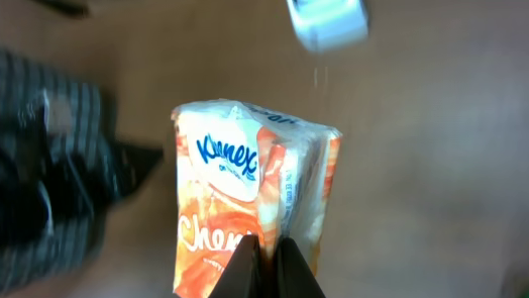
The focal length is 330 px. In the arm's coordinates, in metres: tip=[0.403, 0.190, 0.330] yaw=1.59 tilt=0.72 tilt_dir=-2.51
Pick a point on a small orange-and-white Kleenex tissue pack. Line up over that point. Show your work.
Small orange-and-white Kleenex tissue pack: at (253, 196)
Going straight down, the gripper lands at: (400, 200)
Offset right in the image ≈ -0.002 m
Offset up in the image ≈ 0.017 m
Image right, in the arm's axes = (cos(yaw), sin(yaw)) = (cos(1.59), sin(1.59)) = (-0.019, 1.000)
Image up, in the arm's axes = (-sin(yaw), cos(yaw)) = (-1.000, -0.019)
Move = offset right × image right + offset up × image up = -0.002 × (-0.019, 1.000) + 0.017 × (-1.000, -0.019) = (-0.017, -0.002) m
New position = tip + move = (0.403, 0.190) + (-0.017, -0.002) = (0.386, 0.188) m
Length of the move = √((-0.017)² + (-0.002)²) = 0.017 m
Lined up already (within 0.02 m)? 0.017 < 0.02, so yes
